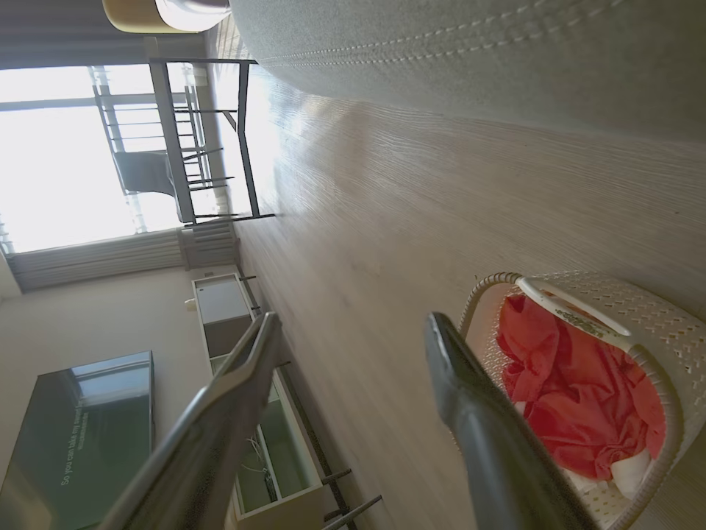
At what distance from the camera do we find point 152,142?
3528 millimetres

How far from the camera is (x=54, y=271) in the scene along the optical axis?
3559 mm

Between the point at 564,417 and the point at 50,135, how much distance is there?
14.158 ft

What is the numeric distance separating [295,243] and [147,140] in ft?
9.008

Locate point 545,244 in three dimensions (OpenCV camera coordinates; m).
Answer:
(0.264, -0.028, 0.499)

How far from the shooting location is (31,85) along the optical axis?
298.8 centimetres

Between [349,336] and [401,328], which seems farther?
[349,336]

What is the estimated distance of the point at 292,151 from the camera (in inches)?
57.76

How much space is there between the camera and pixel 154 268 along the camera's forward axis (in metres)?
3.845

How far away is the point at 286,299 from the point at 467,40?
2.050m

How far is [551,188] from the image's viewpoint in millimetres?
472

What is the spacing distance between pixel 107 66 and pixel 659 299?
4154 millimetres

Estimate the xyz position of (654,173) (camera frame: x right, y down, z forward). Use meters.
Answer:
(0.307, -0.093, 0.365)

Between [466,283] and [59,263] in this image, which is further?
[59,263]

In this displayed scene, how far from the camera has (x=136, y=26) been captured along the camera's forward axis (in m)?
2.383

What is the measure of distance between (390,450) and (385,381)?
25.8 cm

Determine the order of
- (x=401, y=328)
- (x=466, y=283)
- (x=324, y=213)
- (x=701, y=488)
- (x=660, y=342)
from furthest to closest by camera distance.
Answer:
(x=324, y=213)
(x=401, y=328)
(x=466, y=283)
(x=701, y=488)
(x=660, y=342)

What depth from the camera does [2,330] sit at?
3.125 meters

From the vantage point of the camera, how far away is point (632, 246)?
39.7 centimetres

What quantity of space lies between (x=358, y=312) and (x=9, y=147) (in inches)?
152.36

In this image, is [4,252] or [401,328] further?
[4,252]

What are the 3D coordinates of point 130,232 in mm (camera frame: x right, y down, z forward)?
(-2357, -339, 3789)

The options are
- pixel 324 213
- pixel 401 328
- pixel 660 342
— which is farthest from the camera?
pixel 324 213
